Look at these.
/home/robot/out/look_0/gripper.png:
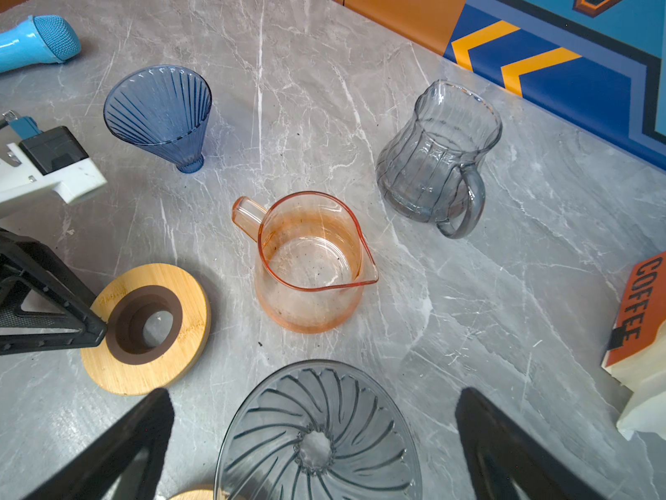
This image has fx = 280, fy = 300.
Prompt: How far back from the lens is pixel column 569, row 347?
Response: ~27.9 cm.

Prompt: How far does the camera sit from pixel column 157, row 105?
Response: ~27.0 cm.

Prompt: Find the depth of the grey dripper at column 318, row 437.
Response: ~22.2 cm.

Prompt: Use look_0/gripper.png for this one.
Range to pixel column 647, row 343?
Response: ~24.1 cm.

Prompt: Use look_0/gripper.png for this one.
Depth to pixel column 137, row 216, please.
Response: ~28.9 cm.

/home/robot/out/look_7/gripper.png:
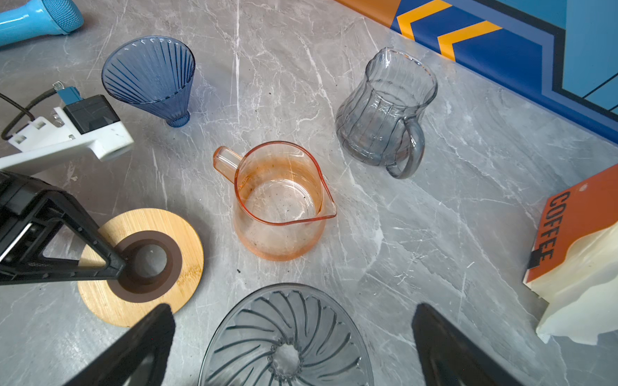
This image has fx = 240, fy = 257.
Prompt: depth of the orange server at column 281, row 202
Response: ~28.5 cm.

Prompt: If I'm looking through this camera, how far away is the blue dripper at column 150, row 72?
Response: ~26.4 cm.

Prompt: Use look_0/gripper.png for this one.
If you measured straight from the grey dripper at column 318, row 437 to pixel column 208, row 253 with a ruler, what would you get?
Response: ~18.6 cm.

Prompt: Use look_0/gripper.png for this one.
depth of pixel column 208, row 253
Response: ~28.1 cm.

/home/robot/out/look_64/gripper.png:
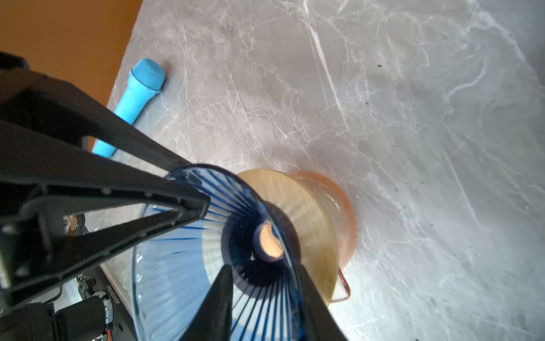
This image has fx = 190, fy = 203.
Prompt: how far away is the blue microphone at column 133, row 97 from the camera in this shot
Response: ~33.0 cm.

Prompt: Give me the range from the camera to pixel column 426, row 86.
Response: ~17.7 cm.

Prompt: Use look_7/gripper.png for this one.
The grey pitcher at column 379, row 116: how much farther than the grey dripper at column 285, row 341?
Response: ~3.5 cm.

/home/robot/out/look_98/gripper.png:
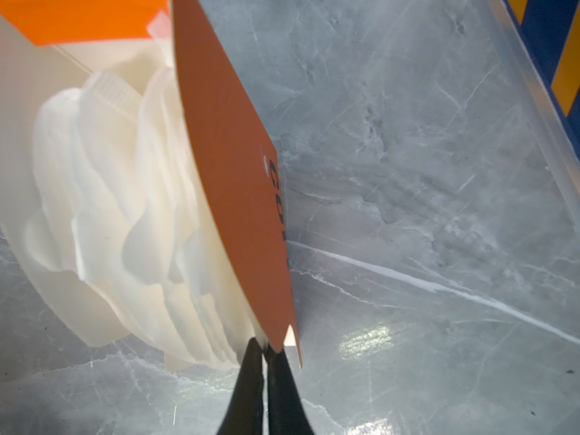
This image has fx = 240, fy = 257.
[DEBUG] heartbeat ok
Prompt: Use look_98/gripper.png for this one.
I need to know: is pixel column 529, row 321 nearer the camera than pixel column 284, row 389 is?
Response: Nope.

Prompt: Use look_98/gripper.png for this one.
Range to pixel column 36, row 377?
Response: ~16.9 cm.

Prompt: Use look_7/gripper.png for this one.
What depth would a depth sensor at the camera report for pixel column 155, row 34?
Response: ~37.1 cm.

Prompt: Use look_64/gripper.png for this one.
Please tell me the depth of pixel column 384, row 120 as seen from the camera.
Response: ~18.9 cm.

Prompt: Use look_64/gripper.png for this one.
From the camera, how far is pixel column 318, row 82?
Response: ~22.3 cm.

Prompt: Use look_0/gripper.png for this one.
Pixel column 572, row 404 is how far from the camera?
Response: ~26.0 cm.

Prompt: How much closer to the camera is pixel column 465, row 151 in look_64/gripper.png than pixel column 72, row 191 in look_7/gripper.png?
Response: 10.2 cm.

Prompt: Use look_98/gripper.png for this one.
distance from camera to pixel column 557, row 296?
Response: ~16.4 cm.

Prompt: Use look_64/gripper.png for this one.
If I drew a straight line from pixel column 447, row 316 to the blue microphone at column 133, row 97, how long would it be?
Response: ~47.3 cm.

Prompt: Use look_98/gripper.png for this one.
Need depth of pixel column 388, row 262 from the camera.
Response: ~16.8 cm.

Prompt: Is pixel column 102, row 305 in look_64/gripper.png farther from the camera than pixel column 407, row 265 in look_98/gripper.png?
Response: Yep.

